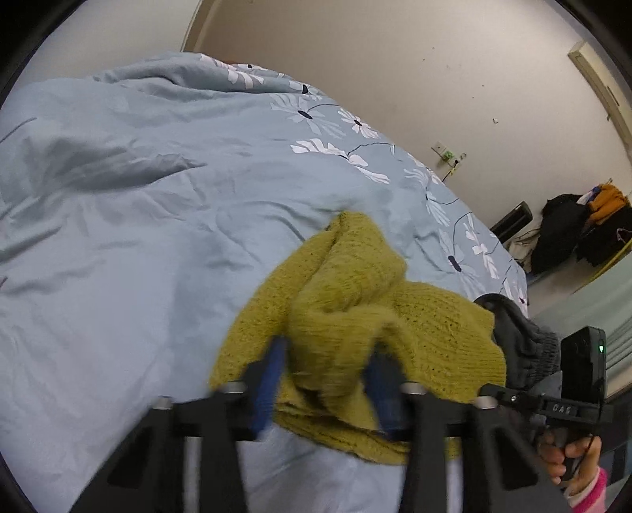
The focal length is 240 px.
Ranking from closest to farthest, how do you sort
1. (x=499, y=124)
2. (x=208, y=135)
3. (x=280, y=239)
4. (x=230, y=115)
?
(x=280, y=239), (x=208, y=135), (x=230, y=115), (x=499, y=124)

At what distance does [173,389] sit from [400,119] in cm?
193.3

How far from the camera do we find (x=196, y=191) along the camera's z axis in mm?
258

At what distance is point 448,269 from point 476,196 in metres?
1.688

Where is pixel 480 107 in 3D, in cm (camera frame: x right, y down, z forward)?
(114.0, -117.6, 110.8)

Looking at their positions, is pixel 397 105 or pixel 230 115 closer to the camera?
pixel 230 115

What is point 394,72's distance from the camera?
1.216 meters

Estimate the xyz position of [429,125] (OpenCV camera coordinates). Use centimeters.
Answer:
(81.0, -108.7, 138.4)

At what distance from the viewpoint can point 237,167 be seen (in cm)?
28.1

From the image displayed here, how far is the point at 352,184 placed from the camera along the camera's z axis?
302mm

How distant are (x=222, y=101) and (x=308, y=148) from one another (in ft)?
0.830

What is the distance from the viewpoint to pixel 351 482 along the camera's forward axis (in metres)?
0.134

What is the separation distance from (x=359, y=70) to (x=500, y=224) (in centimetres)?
158.9

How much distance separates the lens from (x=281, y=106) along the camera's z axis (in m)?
0.549

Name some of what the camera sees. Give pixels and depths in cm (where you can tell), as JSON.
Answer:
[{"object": "olive-green knit sweater", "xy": [355, 300]}, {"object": "blue-grey duvet", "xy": [138, 237], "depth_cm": 21.3}]

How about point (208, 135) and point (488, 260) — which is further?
point (488, 260)

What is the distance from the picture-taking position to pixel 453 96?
3.794 feet

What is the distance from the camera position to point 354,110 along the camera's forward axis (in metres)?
1.535
